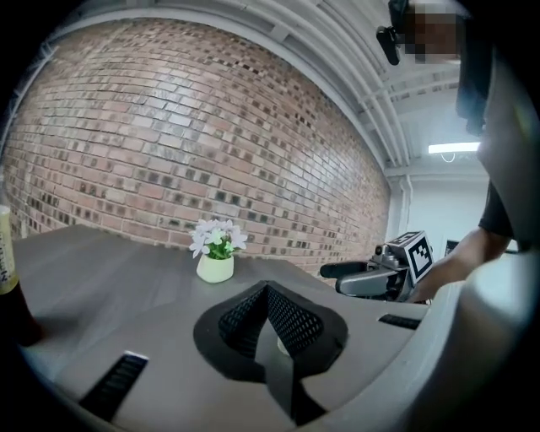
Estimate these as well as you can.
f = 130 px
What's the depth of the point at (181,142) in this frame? 48 cm.
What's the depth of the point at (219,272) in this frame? 38 cm.
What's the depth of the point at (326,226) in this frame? 104 cm.
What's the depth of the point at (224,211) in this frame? 62 cm.
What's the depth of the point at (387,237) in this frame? 231 cm.
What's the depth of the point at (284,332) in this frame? 7 cm.
